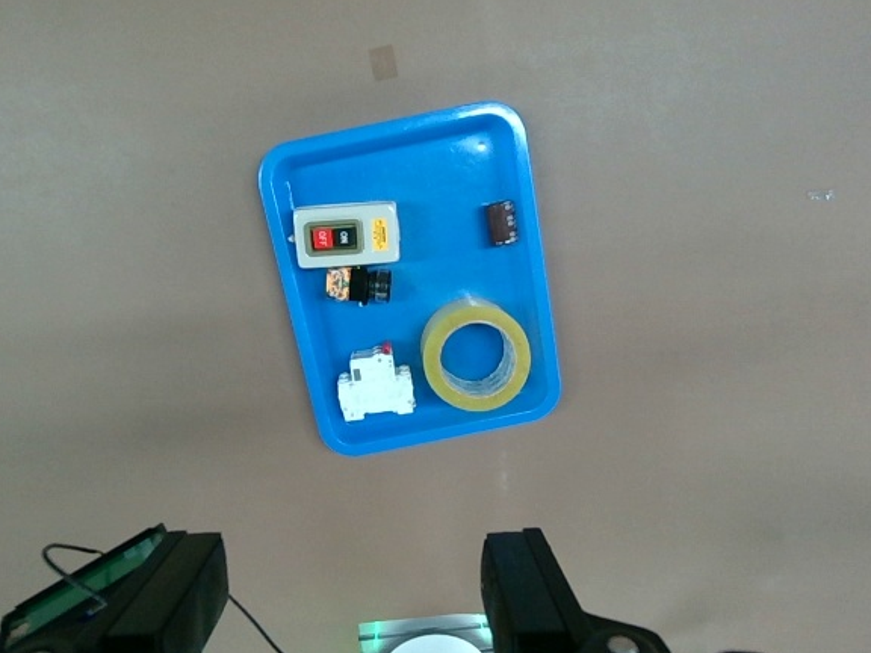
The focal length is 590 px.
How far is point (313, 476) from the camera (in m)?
0.67
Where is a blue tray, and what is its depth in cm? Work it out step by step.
Location: (445, 164)
Endpoints: (384, 123), (448, 437)
Apparent span = √((448 - 384)² + (437 - 123)²) = 320 px
Real span ≈ 33.0 cm
Depth = focal length × real span / apparent span = 590 × 33.0 / 320 = 60.8 cm
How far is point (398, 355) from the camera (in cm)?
64.1
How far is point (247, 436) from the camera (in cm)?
65.8
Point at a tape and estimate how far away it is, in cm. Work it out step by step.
Location: (489, 393)
Endpoints: (433, 314), (514, 396)
Apparent span = √((514 - 433)² + (396 - 314)²) = 115 px
Real span ≈ 11.9 cm
Depth = focal length × real span / apparent span = 590 × 11.9 / 115 = 61.1 cm
